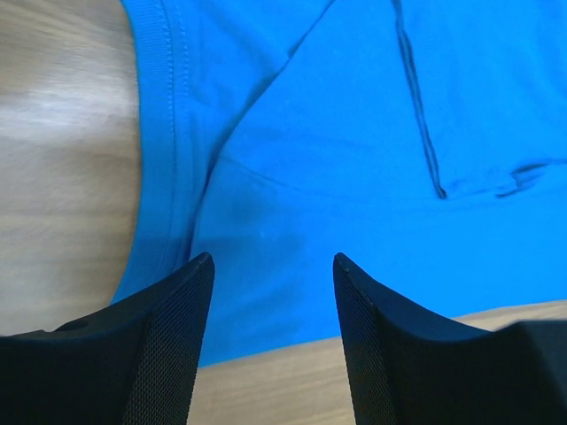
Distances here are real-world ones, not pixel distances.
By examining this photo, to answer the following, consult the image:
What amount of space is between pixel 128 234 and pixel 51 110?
2.37 inches

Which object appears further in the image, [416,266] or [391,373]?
[416,266]

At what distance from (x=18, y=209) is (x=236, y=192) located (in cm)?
9.3

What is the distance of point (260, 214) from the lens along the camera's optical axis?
183 millimetres

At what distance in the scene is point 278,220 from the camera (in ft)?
0.618

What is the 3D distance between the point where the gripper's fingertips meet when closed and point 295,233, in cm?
4.8

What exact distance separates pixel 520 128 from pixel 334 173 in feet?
0.550

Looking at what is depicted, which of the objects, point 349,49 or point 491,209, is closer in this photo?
point 349,49

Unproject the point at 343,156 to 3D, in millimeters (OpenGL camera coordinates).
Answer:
(33, 34, -198)

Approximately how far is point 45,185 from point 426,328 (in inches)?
6.05

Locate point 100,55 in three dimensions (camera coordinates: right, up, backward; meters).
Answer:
(-0.078, 0.068, -0.144)

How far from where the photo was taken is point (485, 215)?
26.0 centimetres

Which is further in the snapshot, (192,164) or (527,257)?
(527,257)

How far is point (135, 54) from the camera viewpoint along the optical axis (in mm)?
149

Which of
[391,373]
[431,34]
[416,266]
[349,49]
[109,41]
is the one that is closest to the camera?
[391,373]

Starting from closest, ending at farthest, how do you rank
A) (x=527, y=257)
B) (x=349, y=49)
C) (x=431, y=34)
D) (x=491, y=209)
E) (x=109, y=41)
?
(x=109, y=41) < (x=349, y=49) < (x=431, y=34) < (x=491, y=209) < (x=527, y=257)

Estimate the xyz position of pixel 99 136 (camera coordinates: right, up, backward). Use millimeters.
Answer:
(-81, 35, -149)

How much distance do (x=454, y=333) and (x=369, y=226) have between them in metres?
0.155

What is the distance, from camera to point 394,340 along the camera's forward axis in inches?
2.51

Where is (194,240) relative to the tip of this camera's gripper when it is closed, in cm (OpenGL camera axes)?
(-3.8, 0.7, -2.1)

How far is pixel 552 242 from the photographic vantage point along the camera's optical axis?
1.001 ft

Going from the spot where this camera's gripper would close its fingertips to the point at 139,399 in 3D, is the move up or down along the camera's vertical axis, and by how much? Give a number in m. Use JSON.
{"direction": "down", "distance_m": 0.021}

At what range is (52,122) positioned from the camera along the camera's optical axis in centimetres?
14.1

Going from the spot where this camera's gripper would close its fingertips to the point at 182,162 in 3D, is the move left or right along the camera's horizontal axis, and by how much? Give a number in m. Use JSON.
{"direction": "left", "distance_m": 0.042}

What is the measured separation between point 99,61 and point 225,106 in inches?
2.19

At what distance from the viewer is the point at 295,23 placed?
174mm

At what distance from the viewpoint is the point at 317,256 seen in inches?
8.02
